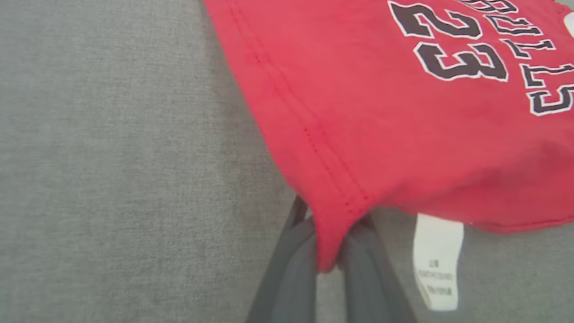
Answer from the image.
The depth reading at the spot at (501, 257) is 163 millimeters.
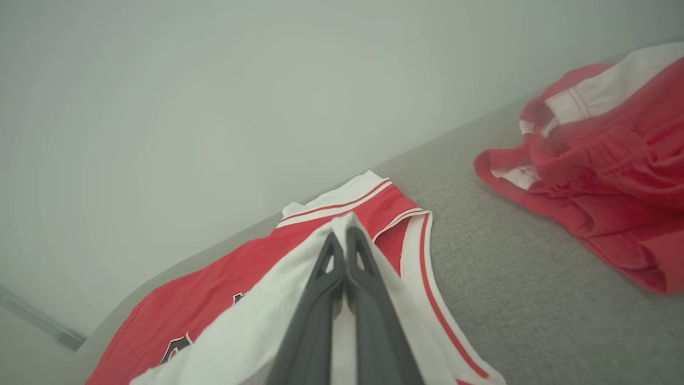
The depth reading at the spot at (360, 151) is 562 millimeters.
